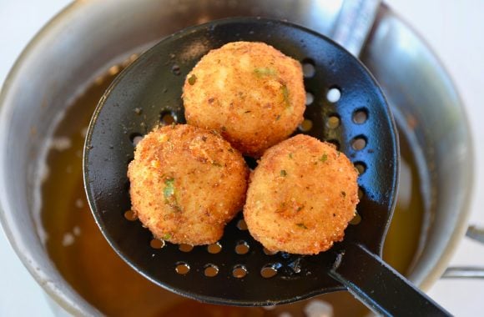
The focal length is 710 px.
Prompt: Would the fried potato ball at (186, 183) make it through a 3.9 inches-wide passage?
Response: yes

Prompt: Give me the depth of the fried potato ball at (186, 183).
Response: 9.6 inches

